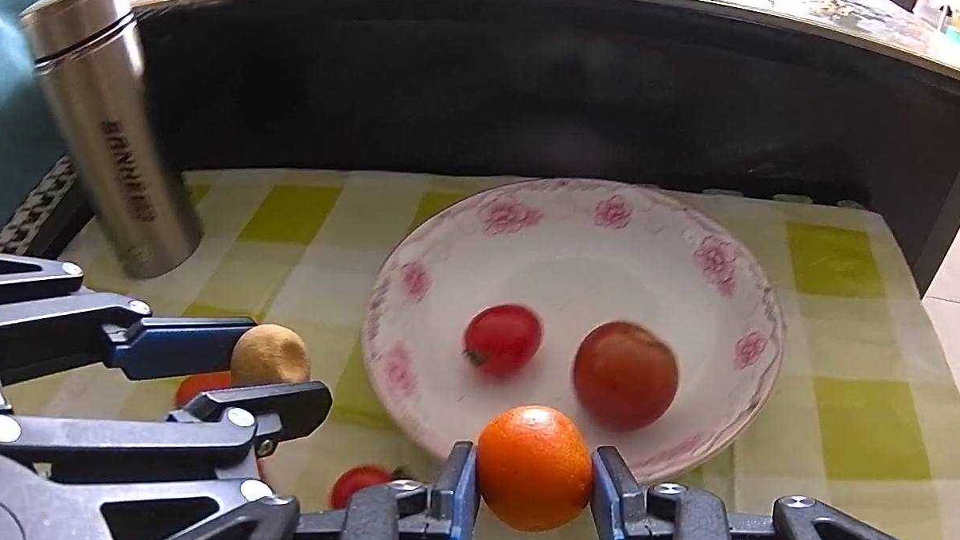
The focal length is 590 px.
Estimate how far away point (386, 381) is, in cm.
22.6
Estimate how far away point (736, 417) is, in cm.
21.1
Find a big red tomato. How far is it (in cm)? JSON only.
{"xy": [501, 338], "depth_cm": 24.2}
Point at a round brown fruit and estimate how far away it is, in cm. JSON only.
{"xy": [625, 371], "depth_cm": 21.4}
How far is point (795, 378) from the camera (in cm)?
25.7
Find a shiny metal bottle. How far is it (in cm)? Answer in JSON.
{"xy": [86, 47], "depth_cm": 21.1}
